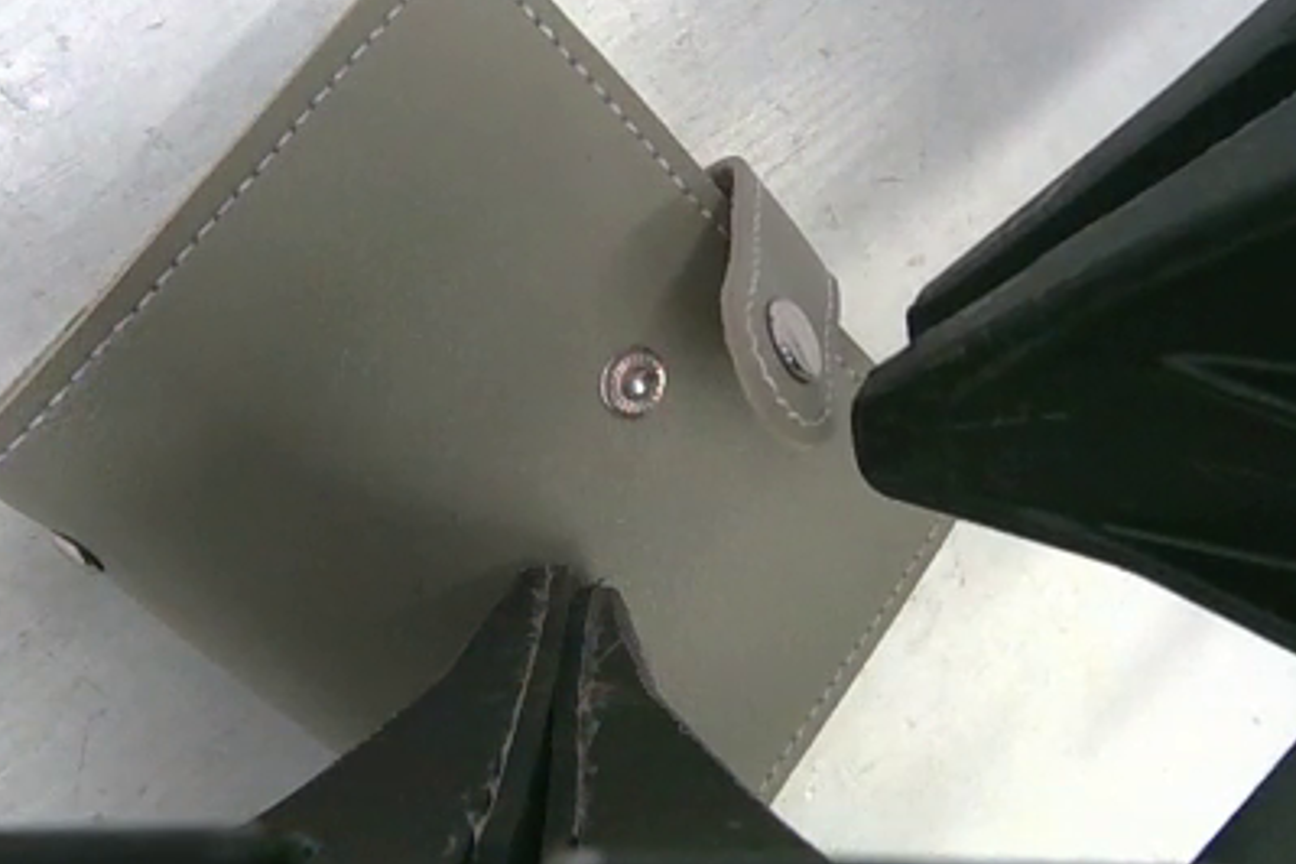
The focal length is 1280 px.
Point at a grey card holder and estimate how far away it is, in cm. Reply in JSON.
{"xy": [456, 336], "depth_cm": 14.0}
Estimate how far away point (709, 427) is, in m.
0.156
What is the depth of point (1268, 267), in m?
0.090
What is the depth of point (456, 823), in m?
0.079
